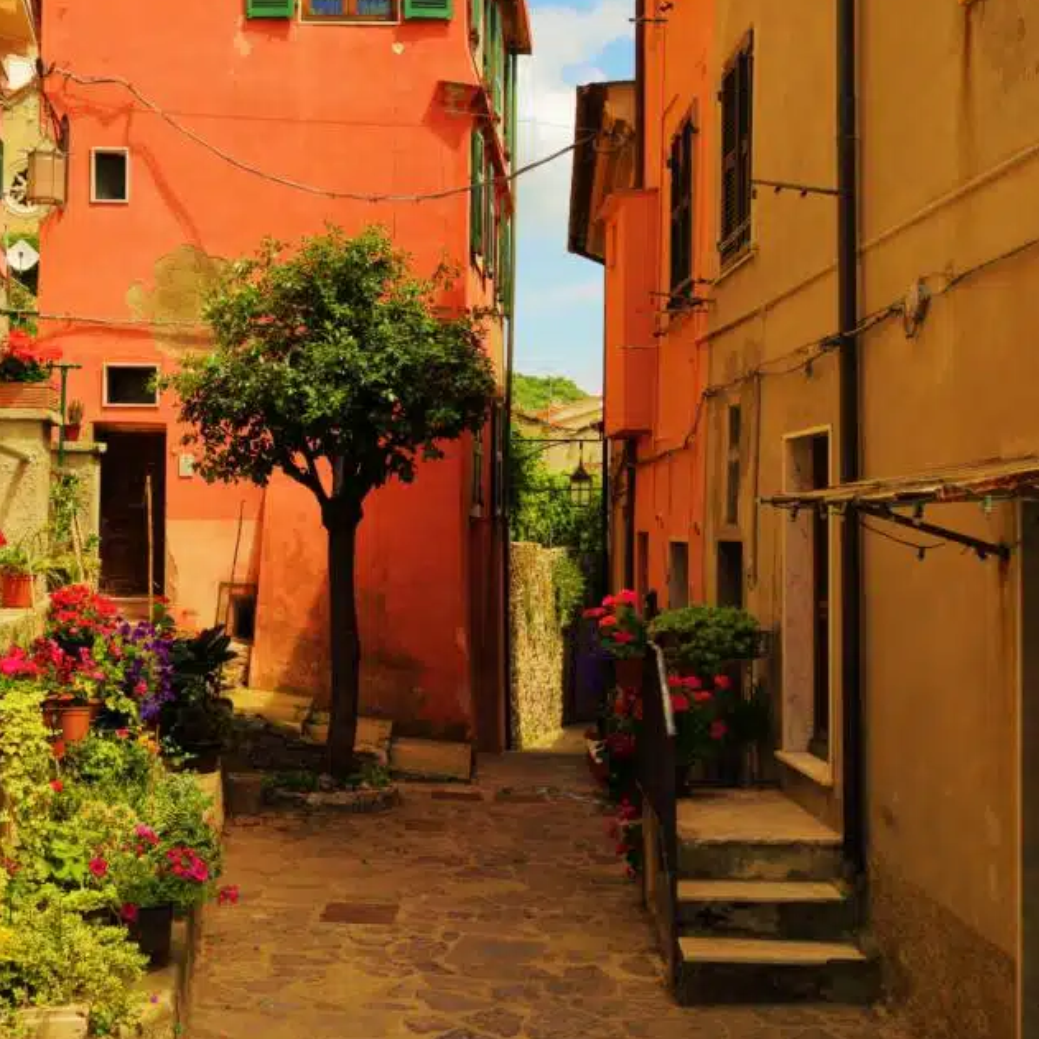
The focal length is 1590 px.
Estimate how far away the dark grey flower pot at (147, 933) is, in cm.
755.9
